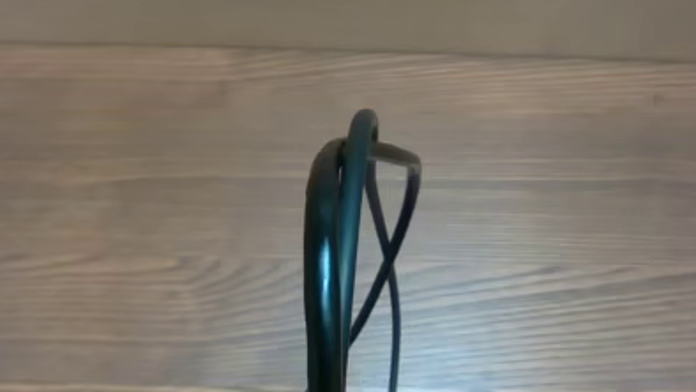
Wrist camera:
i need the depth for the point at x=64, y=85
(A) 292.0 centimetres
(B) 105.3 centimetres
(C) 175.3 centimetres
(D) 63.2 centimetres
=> (D)
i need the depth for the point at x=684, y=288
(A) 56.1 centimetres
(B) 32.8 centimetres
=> (A)
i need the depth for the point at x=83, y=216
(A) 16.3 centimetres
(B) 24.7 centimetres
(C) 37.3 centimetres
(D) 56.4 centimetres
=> (D)
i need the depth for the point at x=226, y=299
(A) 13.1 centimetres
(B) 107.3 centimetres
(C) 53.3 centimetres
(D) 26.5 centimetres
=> (C)
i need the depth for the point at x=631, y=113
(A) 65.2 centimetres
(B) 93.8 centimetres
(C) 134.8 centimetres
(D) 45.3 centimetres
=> (A)
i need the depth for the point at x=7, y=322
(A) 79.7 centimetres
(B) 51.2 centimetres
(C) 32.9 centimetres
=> (B)
